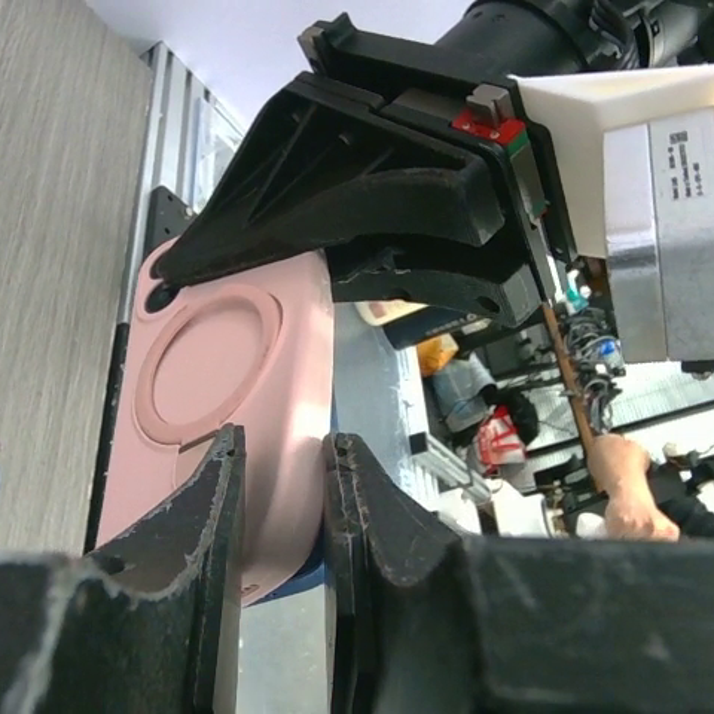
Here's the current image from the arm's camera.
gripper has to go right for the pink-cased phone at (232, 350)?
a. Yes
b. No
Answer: b
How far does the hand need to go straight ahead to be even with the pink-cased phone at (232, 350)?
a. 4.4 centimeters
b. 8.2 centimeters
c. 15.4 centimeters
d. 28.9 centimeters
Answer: a
